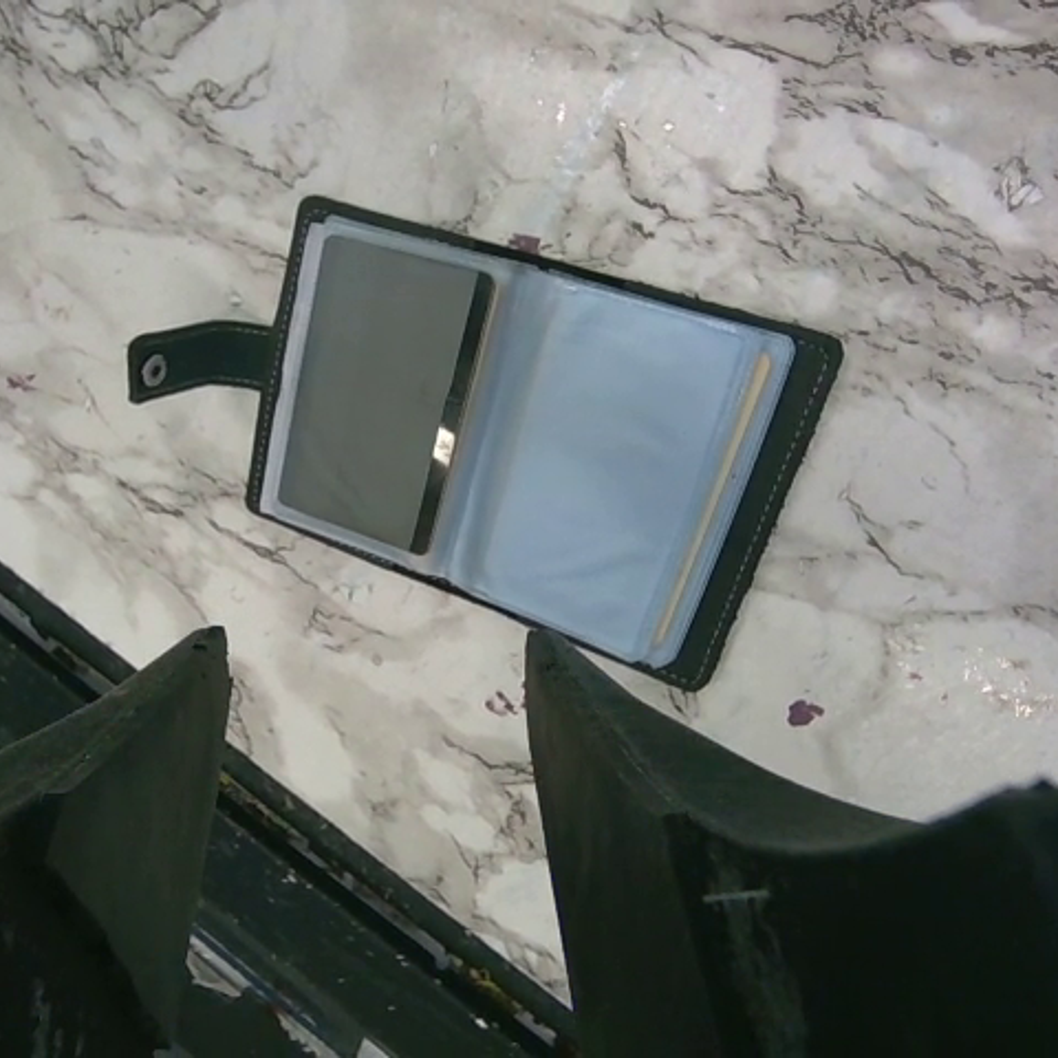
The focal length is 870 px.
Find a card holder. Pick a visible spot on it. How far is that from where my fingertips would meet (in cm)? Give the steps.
Where the fingertips would meet: at (374, 648), depth ≈ 14.9 cm
Card holder: at (556, 441), depth ≈ 23.9 cm
Ahead = object depth − fingertip depth = 23.9 − 14.9 = 9.0 cm
Right of the fingertips ≈ 4.7 cm
Down from the fingertips ≈ -4.5 cm
Distance = √(ahead² + right² + down²) = √(9.0² + 4.7² + (-4.5)²) = 11.1 cm
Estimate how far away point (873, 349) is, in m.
0.213
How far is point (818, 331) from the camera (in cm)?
21.5
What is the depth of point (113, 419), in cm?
31.3
